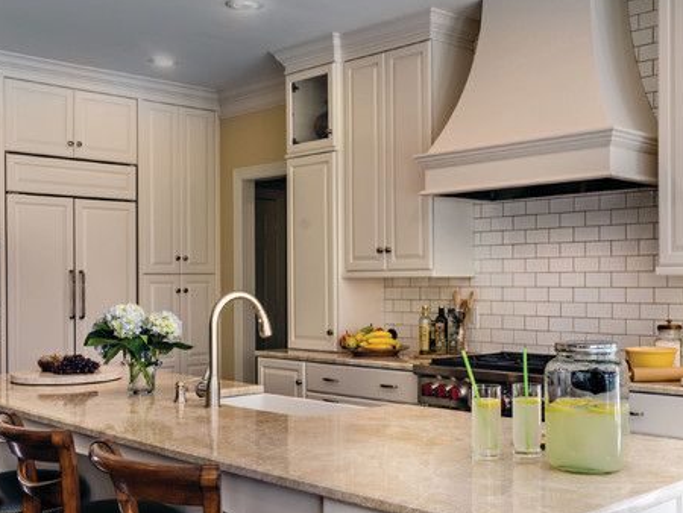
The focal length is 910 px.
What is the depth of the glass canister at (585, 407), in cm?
192.2
